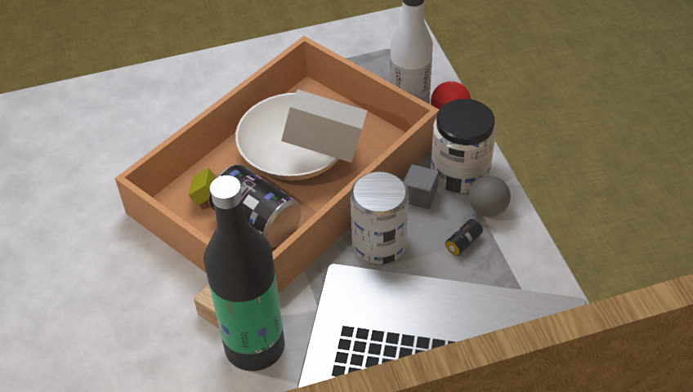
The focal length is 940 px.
Let me know the depth of the battery @ (463, 237). (in centimeters)
=> 125 centimetres.
depth of the block @ (201, 186)
(in centimeters)
=> 129 centimetres.
Measure the can @ (379, 217) to the point at (358, 286), straight line. (in centimeters)
=> 10 centimetres.
Is the can @ (379, 217) farther from the camera than the point at (630, 54), or is it the other way around?
=> The point at (630, 54).
How far away from the viewer does the point at (458, 322) sit? (in centimeters)
=> 118 centimetres.
Is the camera more than 590 centimetres away from the point at (470, 78)?
=> Nope.
What depth does the camera see the point at (214, 245) at? (in centimeters)
=> 101 centimetres.
